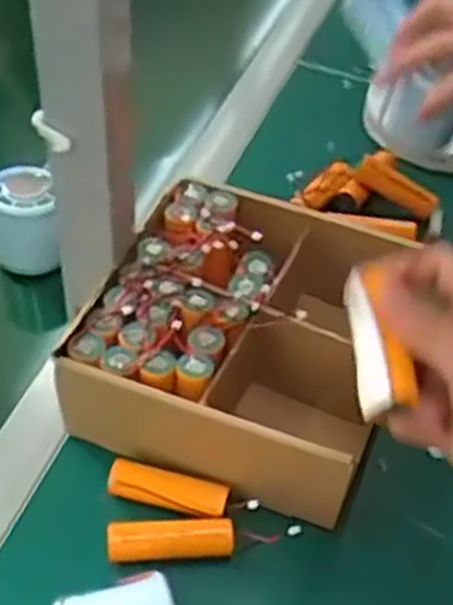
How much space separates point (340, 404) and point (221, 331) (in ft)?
0.35

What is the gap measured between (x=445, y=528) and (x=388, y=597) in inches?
2.32

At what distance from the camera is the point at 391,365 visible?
14.42 inches

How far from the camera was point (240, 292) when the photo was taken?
53.2 cm

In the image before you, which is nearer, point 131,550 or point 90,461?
point 131,550

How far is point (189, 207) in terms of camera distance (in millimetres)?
578

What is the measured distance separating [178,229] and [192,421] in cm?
15.0

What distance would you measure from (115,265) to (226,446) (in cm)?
14.5

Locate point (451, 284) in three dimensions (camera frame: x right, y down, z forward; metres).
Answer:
(0.105, -0.007, 0.399)

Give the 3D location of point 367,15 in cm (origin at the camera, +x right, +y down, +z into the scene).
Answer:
(10.4, -20.9, 66.2)

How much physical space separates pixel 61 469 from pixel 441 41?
369 millimetres

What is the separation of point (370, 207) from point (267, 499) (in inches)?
11.96

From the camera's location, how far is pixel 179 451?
489 millimetres

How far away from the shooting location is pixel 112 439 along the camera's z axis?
509 mm

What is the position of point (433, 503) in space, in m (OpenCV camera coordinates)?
(0.129, 0.125, 0.510)

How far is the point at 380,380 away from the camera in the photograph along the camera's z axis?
0.36 m

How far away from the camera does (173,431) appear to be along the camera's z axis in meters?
0.48

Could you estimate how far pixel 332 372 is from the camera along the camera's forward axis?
1.753 ft

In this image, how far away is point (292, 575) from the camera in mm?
472
